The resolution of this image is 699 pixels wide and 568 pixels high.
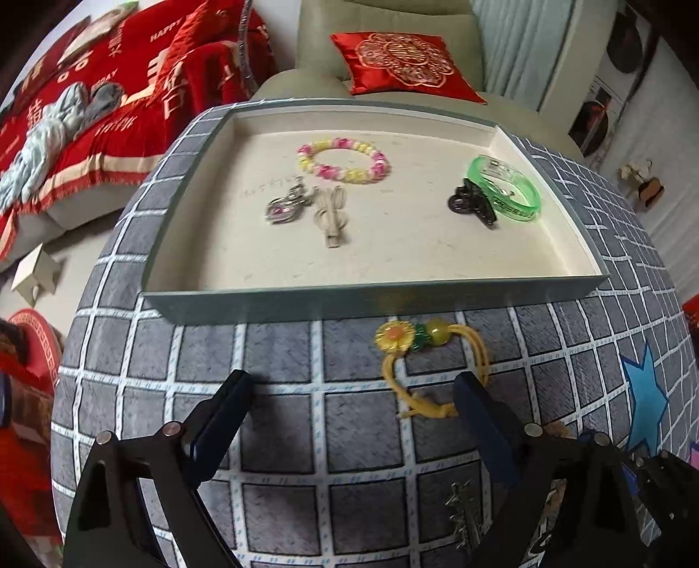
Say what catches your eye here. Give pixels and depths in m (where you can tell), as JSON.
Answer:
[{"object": "pink-yellow bead bracelet", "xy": [343, 160]}, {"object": "red cushion", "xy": [406, 61]}, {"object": "beige clip", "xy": [333, 214], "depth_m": 0.164}, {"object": "silver heart pendant", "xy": [286, 206], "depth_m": 0.159}, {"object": "shallow grey-blue tray", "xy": [376, 302], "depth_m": 0.121}, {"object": "green bangle", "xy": [505, 188]}]

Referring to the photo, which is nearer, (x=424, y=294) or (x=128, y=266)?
(x=424, y=294)

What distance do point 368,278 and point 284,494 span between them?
0.384 feet

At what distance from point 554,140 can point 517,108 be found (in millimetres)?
204

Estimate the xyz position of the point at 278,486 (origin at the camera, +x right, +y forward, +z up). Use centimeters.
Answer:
(-3.2, 9.4, -8.2)

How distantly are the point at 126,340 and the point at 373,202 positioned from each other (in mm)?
185

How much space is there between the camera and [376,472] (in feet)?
0.330

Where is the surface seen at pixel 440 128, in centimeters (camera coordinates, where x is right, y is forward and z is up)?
(9.3, 23.3, 18.1)

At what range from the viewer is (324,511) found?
90 millimetres

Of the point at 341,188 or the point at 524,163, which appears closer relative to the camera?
the point at 341,188

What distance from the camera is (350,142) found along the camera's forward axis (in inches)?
7.99

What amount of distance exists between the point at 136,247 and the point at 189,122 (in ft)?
2.131

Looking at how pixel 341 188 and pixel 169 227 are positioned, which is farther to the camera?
pixel 341 188

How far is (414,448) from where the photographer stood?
0.350 feet

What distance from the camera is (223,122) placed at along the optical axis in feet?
0.605

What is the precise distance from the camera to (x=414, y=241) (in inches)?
6.33

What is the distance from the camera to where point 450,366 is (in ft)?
0.418

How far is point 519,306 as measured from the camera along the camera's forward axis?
0.490 ft
